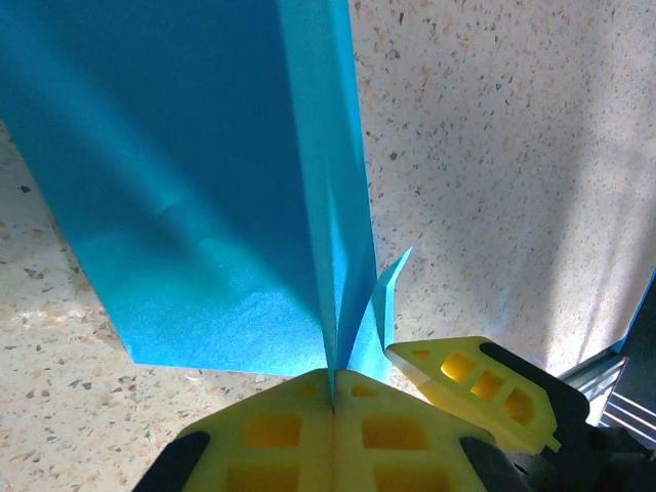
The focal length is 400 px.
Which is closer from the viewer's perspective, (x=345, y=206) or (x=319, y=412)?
(x=319, y=412)

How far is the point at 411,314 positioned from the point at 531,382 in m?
0.073

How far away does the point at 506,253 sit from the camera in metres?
0.247

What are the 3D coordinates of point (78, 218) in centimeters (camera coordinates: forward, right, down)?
(9.8, -6.2, -0.7)

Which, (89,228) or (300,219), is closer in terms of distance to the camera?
(89,228)

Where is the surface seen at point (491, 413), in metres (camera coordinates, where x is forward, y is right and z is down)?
(0.134, 0.055, 0.057)

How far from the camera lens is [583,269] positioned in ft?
1.147

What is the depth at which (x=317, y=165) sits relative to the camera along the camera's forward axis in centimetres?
13.2

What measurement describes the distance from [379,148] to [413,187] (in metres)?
0.029

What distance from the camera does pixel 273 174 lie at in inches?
4.86

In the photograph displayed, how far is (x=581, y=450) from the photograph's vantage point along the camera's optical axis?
0.127 meters

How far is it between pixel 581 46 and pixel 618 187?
0.167m

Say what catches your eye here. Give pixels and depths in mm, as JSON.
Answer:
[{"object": "paper", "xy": [205, 205], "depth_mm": 114}]

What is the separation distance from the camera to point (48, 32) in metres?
0.082

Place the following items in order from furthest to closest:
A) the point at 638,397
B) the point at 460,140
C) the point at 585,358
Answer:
1. the point at 638,397
2. the point at 585,358
3. the point at 460,140

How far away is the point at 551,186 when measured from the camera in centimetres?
25.4

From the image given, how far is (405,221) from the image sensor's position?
0.177m

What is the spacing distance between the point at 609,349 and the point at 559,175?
16.71 inches
